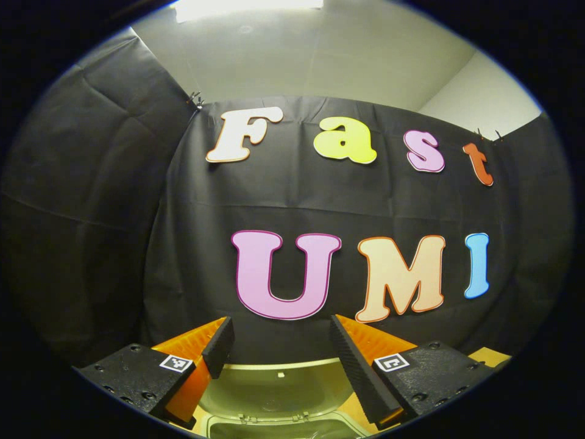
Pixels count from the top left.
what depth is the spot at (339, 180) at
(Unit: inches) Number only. 22.8
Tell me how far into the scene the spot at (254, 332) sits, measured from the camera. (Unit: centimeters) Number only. 48.9
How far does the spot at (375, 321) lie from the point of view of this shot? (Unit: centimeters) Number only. 47.1
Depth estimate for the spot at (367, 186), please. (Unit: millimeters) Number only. 574
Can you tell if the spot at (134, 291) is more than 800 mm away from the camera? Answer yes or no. no
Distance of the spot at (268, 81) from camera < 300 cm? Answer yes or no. yes
